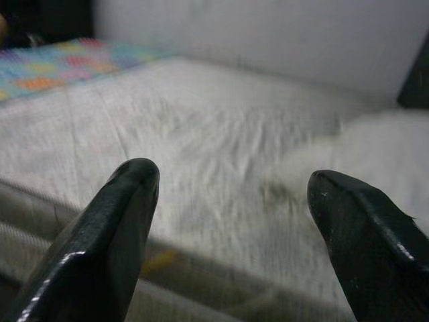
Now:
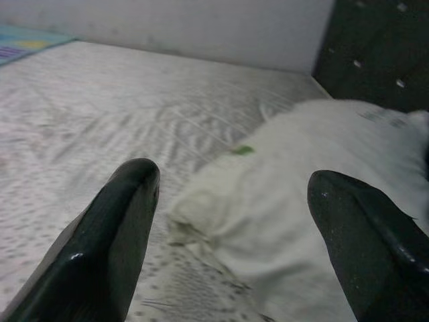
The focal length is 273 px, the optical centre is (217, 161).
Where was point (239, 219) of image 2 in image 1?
hidden
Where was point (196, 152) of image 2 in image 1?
[281, 145]
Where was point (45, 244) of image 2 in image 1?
[170, 184]
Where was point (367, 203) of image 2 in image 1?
on the gripper
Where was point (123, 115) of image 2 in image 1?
[218, 112]
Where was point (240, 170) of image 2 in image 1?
[332, 145]
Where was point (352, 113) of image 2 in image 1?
out of view
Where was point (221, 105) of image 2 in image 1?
[302, 114]
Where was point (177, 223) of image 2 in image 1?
[271, 185]
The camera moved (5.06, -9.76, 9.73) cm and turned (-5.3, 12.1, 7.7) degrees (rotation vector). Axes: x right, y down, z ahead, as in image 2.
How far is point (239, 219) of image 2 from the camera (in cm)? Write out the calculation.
In image 1: hidden, so can't triangulate
Estimated depth: about 32.6 cm
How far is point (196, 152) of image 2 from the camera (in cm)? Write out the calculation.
In image 1: (281, 145)
Lens distortion: small
Corrected for the turn = (281, 145) rotated by (5.3, -12.1, -7.7) degrees = (218, 116)
Disparity in y = 116 - 152 = -36 px
Pixels from centre = 116 - 161 = -45 px
Depth = (focal length * move down - pixels from centre * move ahead) / disparity = (273 * (-9.76) - (-45) * 9.73) / (-36) = (-2664.48 - (-437.85)) / (-36) = -2226.63 / (-36) = 61.9 cm
